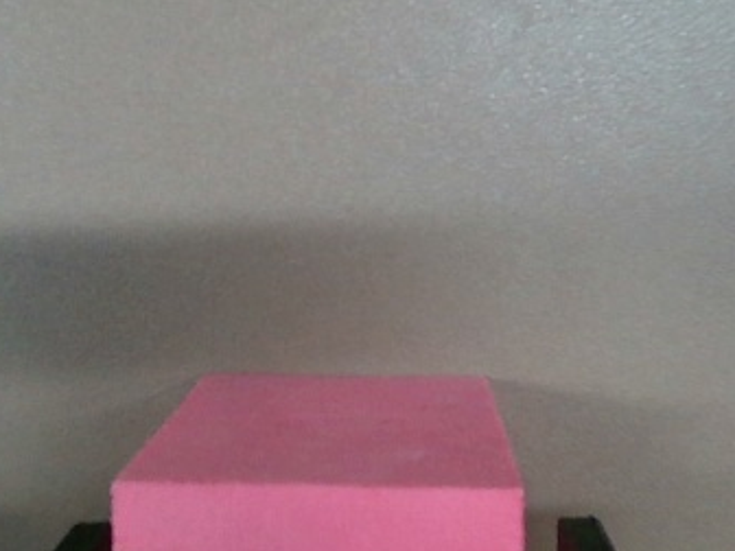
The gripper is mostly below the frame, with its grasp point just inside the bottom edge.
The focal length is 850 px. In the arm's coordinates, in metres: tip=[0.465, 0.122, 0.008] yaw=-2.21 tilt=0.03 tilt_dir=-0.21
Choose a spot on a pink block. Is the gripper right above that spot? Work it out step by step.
Pink block: at (318, 532)
Spot straight below the gripper: (339, 538)
Error right in the picture: about 0.000 m
Error up in the picture: about 0.023 m
Picture right, in the arm's axes = (cos(yaw), sin(yaw)) = (cos(-2.21), sin(-2.21)) = (-0.597, -0.803)
Picture up, in the arm's axes = (-sin(yaw), cos(yaw)) = (0.803, -0.597)
Move = error right * picture right + error up * picture up = 0.000 * (-0.597, -0.803) + 0.023 * (0.803, -0.597) = (0.018, -0.014) m
New position = tip + move = (0.465, 0.122) + (0.018, -0.014) = (0.483, 0.108) m
Length of the move = sqrt(0.018^2 + (-0.014)^2) = 0.023 m
Lined up (within 0.02 m)? 0.023 >= 0.02, so no
